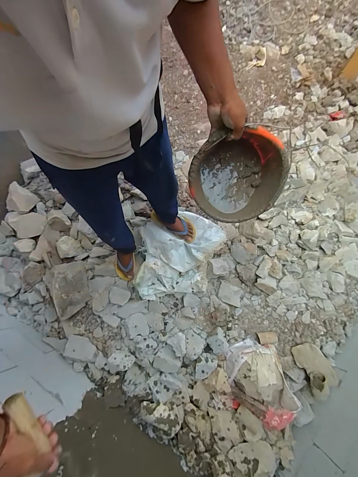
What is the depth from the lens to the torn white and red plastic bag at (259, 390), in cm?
108.6
